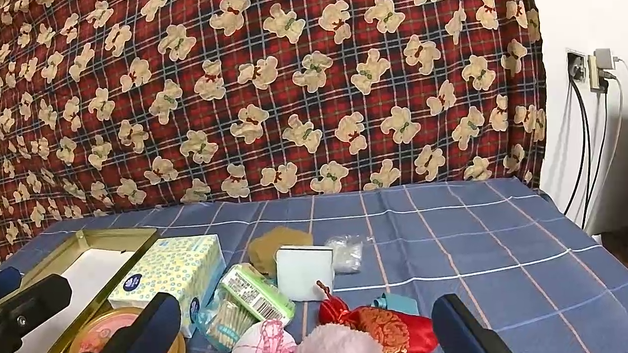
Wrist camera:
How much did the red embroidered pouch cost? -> I can't tell its price from the photo.
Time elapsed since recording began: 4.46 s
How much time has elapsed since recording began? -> 4.46 s have elapsed since recording began.
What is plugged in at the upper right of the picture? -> It is a light-coloured power adapter with cables hanging down from a wall socket.
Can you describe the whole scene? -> A group of small items, including boxes, a packet and a red pouch, sits on a blue checked cloth. Behind them hangs a red plaid fabric printed with teddy bears, and there is a wall socket with cables on the right. Dark gripper parts show along the bottom edge.
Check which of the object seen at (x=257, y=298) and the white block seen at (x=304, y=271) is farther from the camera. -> white block
